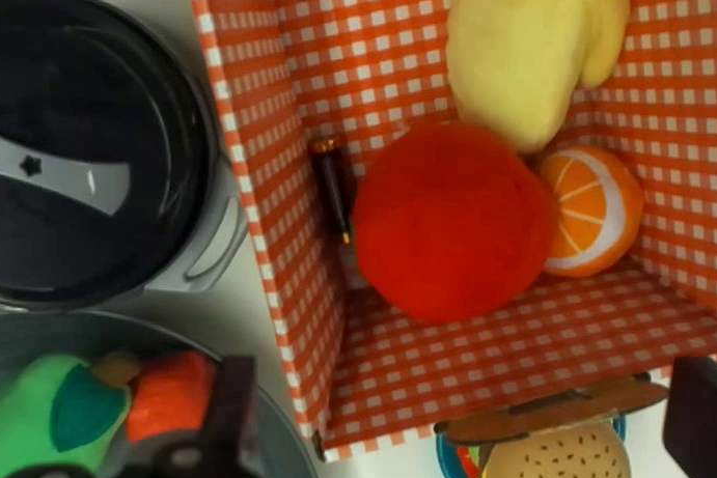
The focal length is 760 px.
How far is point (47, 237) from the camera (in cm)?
27.2
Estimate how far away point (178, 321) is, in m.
0.380
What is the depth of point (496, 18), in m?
0.291
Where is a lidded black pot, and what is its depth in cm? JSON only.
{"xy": [34, 158], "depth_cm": 25.3}
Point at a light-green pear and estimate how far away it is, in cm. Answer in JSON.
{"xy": [19, 427], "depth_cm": 32.0}
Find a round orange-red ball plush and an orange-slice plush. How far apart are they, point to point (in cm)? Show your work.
Round orange-red ball plush: at (453, 219), depth ~ 28.7 cm
Orange-slice plush: at (595, 208), depth ~ 31.4 cm
Difference in the image plane ~ 6.3 cm
Depth difference = 31.4 - 28.7 = 2.7 cm
Straight-line distance = sqrt(difference in the image plane**2 + depth difference**2) = sqrt(6.3**2 + 2.7**2) = 6.9 cm
